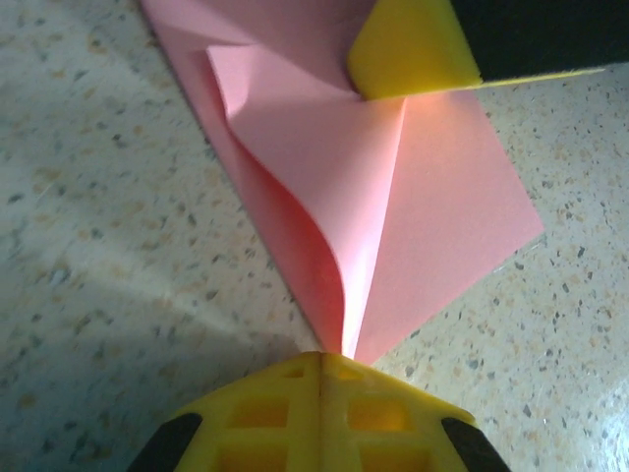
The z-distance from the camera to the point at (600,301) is 142 mm.
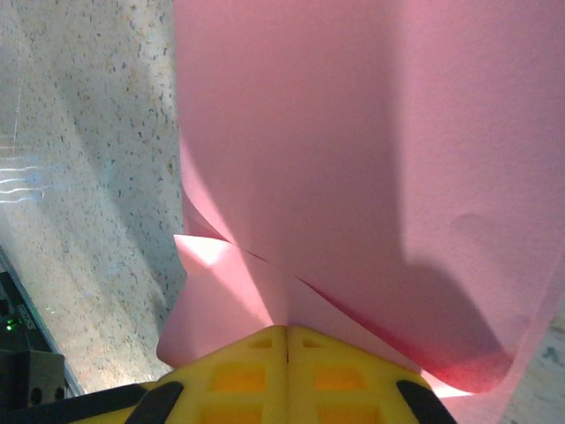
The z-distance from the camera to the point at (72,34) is 158 mm.
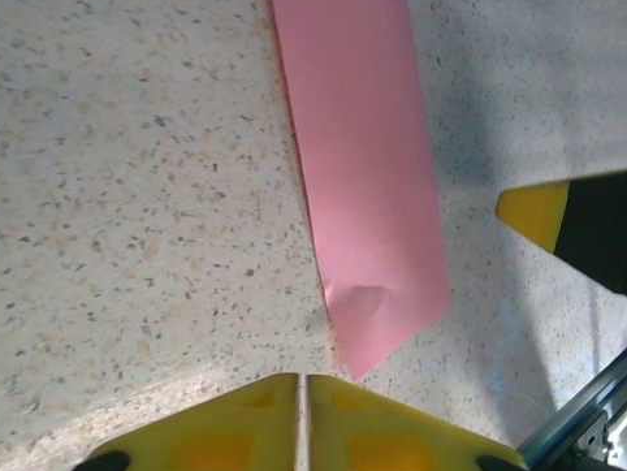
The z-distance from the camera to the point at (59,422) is 171 mm.
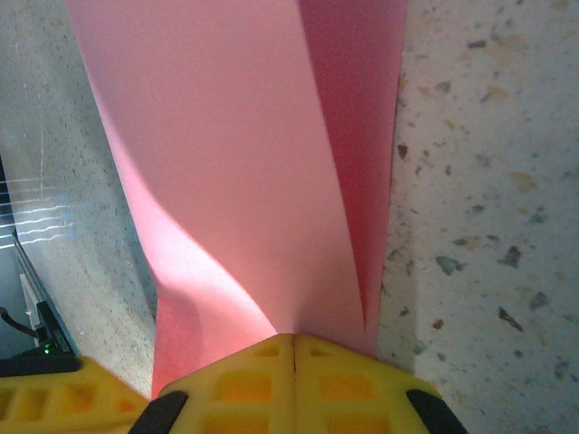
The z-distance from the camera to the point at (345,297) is 77 mm.
